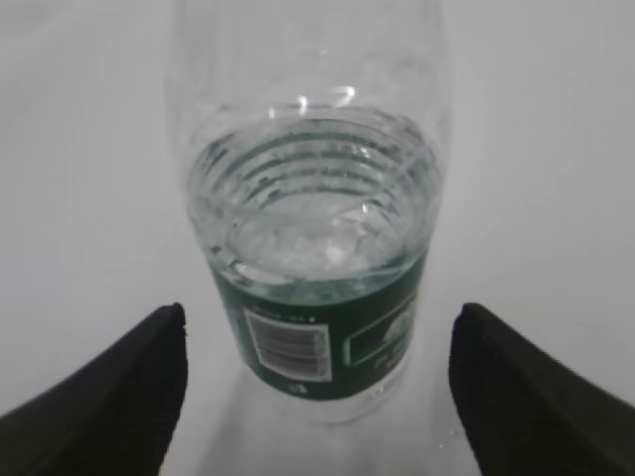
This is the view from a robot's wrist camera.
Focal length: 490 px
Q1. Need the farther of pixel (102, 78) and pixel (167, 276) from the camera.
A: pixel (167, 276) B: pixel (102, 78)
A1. B

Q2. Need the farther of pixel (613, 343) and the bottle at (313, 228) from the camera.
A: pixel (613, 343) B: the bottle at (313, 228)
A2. B

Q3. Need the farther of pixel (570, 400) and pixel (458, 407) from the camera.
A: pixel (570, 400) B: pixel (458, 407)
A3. B

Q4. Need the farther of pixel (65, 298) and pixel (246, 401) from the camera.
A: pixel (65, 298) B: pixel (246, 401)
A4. A

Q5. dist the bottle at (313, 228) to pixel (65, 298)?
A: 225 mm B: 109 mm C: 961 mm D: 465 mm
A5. B

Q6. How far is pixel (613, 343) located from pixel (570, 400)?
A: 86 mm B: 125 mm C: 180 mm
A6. B

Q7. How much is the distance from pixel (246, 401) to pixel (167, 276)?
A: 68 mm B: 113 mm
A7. A

